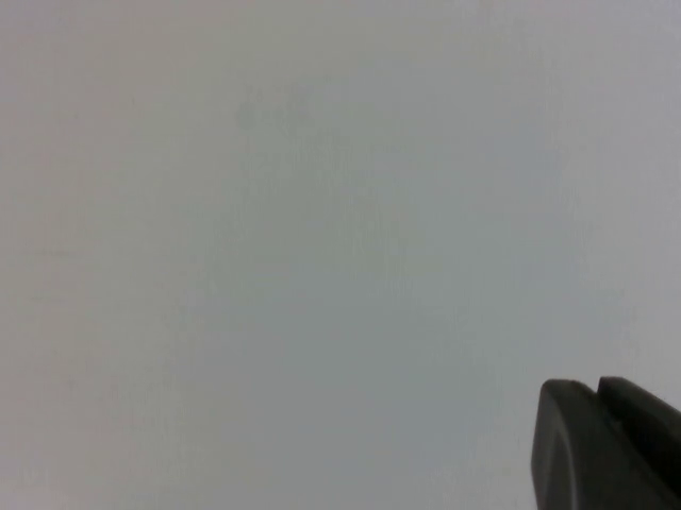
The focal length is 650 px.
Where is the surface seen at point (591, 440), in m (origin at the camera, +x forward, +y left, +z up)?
(0.090, -0.034, -0.025)

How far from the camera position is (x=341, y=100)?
15.26 inches

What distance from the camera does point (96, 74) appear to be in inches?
15.61

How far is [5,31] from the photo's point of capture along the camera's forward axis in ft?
1.301

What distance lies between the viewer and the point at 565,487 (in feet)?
0.326

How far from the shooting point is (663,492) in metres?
0.078

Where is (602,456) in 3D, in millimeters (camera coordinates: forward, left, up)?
(86, -34, -25)

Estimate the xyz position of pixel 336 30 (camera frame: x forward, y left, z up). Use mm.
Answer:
(385, 4, 138)

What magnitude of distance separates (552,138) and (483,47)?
6.7 centimetres

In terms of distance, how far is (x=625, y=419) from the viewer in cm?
9.8

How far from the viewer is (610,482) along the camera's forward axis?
3.13 inches

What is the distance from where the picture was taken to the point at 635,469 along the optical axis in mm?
83

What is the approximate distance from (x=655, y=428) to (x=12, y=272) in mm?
407

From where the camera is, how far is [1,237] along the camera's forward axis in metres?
0.410
